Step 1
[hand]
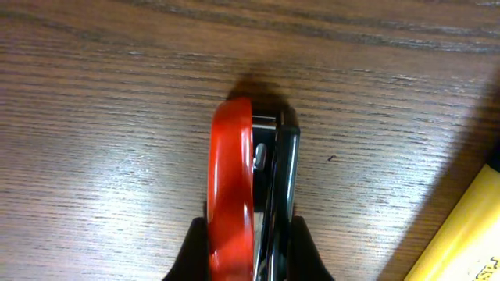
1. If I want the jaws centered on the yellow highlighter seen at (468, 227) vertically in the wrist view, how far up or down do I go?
1.0 centimeters up
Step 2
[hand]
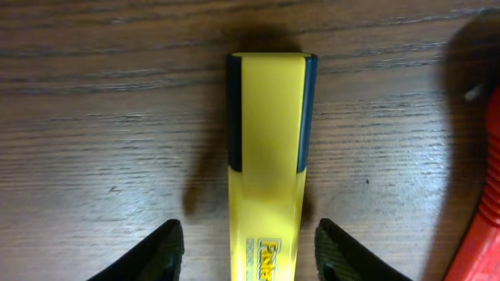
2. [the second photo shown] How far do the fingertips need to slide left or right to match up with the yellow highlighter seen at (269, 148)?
0.6 centimeters to the right
